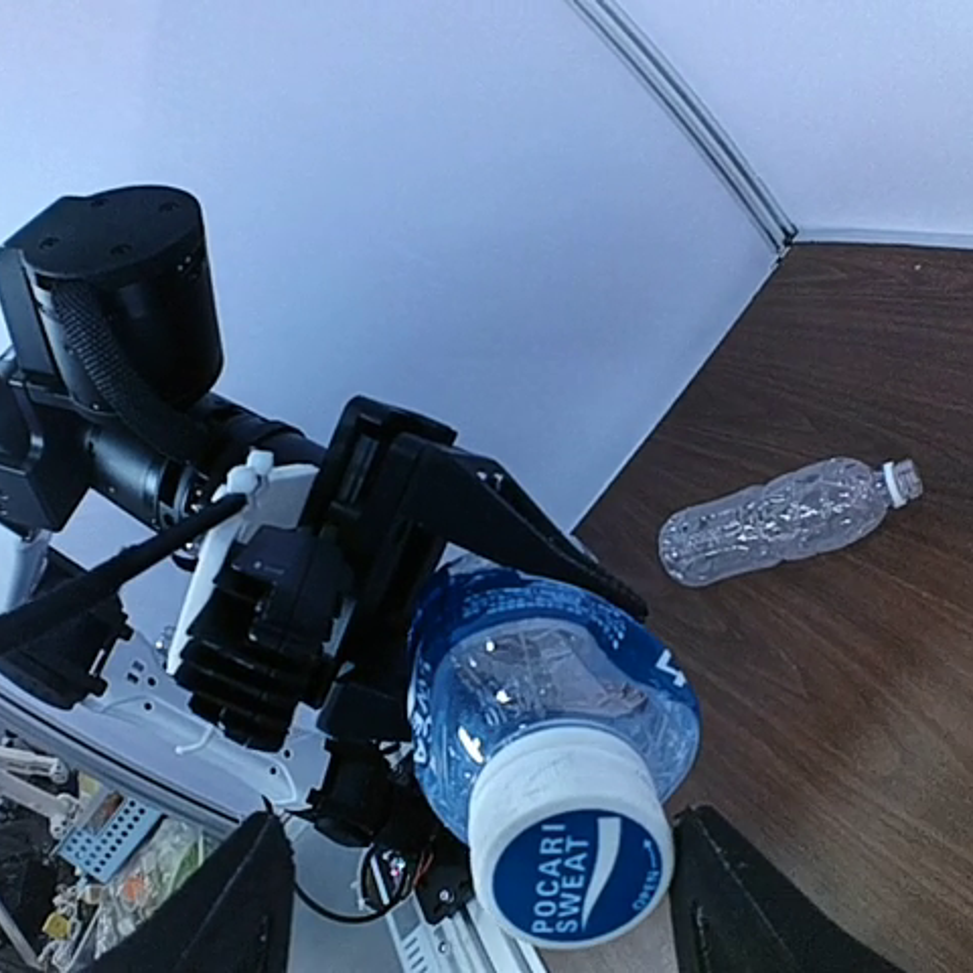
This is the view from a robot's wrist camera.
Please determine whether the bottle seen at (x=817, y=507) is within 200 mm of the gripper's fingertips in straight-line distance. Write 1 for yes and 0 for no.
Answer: 0
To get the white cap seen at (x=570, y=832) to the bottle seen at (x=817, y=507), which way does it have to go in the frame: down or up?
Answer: up
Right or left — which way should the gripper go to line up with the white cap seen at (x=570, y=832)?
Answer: right
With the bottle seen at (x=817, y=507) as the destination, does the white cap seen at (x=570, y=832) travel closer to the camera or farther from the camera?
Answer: farther
